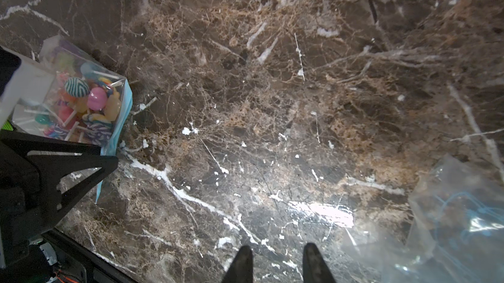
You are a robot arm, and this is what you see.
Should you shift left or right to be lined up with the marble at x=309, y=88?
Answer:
right
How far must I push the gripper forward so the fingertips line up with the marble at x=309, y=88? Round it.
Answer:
4 inches
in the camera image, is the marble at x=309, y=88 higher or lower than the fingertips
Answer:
higher
